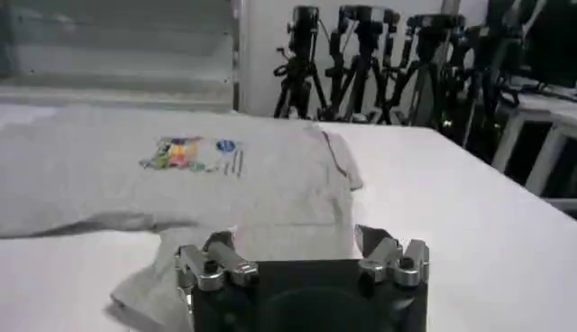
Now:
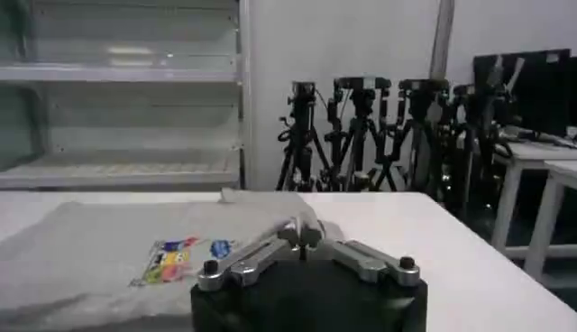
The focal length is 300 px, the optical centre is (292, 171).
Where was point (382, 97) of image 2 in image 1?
[389, 34]
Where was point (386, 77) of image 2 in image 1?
[395, 10]
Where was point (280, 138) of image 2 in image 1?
[277, 73]
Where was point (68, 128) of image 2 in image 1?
[39, 47]
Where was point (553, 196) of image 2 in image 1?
[554, 146]
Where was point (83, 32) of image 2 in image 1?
out of view
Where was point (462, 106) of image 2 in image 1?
[471, 49]
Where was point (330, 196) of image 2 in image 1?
[333, 126]
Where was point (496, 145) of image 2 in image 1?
[502, 92]
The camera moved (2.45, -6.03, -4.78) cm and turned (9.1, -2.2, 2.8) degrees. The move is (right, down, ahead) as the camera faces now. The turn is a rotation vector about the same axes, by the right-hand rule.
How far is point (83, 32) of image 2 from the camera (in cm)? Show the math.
Match in image 1: out of view, so can't triangulate
Depth by eye ≈ 129.8 cm
